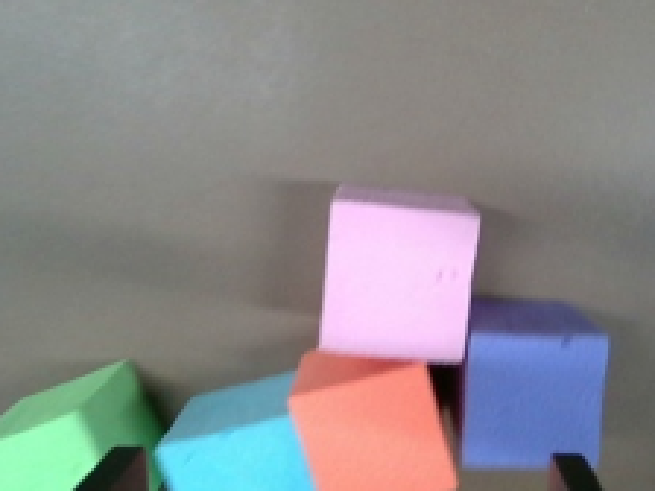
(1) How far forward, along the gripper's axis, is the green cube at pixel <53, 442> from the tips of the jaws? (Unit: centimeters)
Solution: 12.1
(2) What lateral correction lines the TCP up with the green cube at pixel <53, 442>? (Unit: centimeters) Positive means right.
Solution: -13.4
